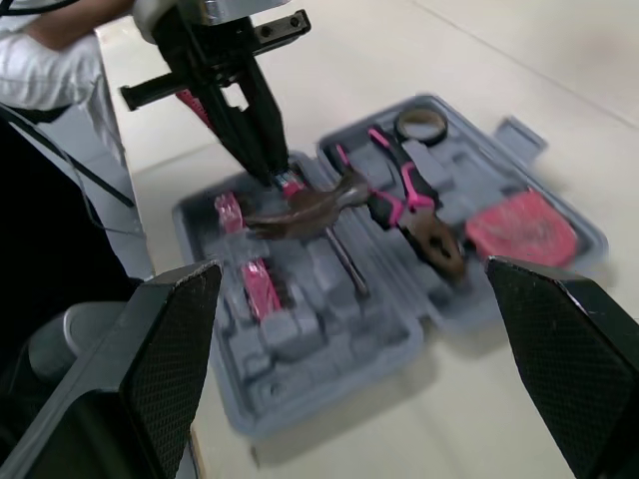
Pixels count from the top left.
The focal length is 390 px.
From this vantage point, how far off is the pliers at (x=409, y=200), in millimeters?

280 mm

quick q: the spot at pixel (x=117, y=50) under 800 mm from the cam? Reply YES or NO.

YES

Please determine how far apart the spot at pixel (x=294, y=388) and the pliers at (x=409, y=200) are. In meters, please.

0.150 m

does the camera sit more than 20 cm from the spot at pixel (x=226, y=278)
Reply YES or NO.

YES

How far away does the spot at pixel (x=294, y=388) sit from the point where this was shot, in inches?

8.7 in

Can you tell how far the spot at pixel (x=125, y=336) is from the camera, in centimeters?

6.2 cm

